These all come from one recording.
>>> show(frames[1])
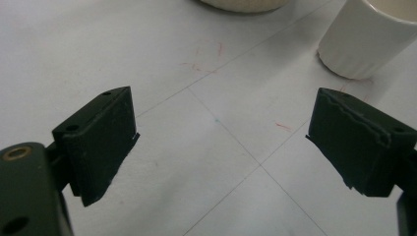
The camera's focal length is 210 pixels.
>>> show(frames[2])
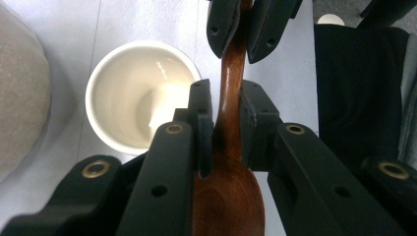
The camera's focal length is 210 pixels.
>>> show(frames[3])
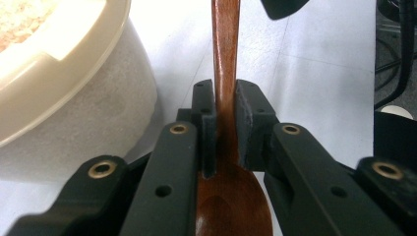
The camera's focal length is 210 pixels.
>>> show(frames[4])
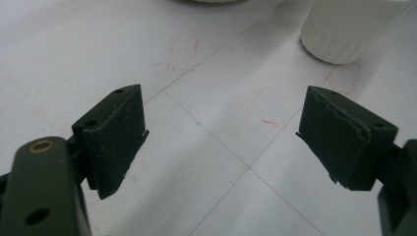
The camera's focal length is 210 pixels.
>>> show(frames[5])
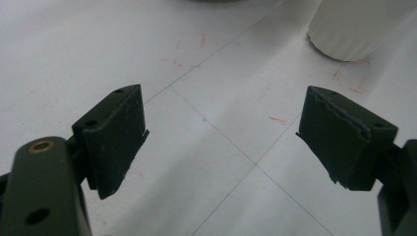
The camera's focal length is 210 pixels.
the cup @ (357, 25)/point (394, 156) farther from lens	The cup @ (357, 25).
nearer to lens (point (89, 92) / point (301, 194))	Point (301, 194).
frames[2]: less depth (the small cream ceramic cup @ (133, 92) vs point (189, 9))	The small cream ceramic cup @ (133, 92).
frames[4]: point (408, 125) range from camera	176 millimeters.
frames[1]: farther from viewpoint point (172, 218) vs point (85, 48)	Point (85, 48).
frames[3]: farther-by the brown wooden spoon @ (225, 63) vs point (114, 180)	37 millimeters.
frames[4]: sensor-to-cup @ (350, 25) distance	164 millimeters.
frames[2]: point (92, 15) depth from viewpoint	195 millimeters.
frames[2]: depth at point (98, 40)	191 millimeters.
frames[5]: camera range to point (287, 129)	163 millimeters.
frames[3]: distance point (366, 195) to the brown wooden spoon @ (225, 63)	71 millimeters.
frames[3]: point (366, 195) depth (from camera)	51 millimeters.
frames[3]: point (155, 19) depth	318 millimeters.
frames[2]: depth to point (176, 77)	146 millimeters.
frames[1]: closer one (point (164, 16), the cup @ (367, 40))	The cup @ (367, 40).
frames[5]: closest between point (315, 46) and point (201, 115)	Point (201, 115).
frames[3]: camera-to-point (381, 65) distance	990 millimeters.
